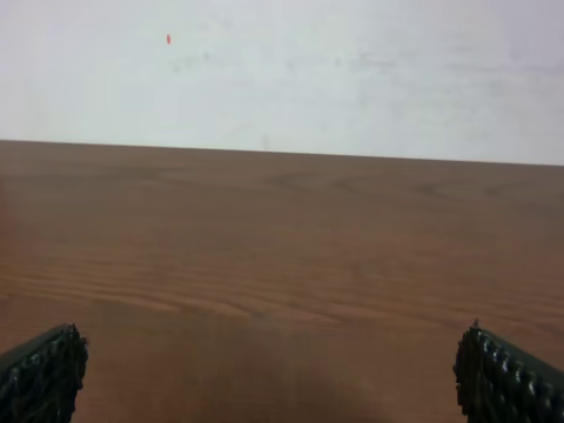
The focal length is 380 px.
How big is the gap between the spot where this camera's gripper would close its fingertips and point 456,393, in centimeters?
23.0

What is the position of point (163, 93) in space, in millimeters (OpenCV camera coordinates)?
(-179, -179, 574)

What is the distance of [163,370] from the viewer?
27.2 cm

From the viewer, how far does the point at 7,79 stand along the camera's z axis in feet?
1.90

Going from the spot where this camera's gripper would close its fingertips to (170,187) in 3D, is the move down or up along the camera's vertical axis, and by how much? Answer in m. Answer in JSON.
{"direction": "up", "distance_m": 0.066}

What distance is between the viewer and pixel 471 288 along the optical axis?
35.6cm

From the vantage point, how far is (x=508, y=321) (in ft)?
1.06

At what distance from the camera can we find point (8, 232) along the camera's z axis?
0.41 m

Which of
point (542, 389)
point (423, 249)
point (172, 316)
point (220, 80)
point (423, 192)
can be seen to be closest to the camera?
point (542, 389)

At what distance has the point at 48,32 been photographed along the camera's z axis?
1.766 ft

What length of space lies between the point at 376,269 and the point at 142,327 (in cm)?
22.0

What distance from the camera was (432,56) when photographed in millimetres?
528

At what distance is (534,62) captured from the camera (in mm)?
527

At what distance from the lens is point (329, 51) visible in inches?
20.87

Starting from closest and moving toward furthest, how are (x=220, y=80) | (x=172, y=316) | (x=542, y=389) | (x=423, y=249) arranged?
(x=542, y=389) < (x=172, y=316) < (x=423, y=249) < (x=220, y=80)

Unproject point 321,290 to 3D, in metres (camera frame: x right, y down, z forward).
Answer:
(0.036, 0.072, 0.349)

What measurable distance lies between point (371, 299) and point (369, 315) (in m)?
0.02

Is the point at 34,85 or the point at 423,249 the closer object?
the point at 423,249

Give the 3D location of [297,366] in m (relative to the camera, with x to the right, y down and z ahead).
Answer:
(0.012, 0.114, 0.280)

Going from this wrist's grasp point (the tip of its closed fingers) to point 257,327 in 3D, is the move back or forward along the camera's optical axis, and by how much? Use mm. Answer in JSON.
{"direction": "forward", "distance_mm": 215}

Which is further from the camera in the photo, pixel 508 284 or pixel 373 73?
pixel 373 73

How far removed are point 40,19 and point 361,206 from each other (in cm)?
51.9

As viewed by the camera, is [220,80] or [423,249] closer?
[423,249]

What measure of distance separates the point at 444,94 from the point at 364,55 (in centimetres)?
13.1

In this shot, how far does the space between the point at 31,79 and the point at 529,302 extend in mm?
710

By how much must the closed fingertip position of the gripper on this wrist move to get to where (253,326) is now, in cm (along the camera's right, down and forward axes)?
(-2.1, 6.0, 21.6)

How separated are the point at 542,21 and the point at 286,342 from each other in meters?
0.53
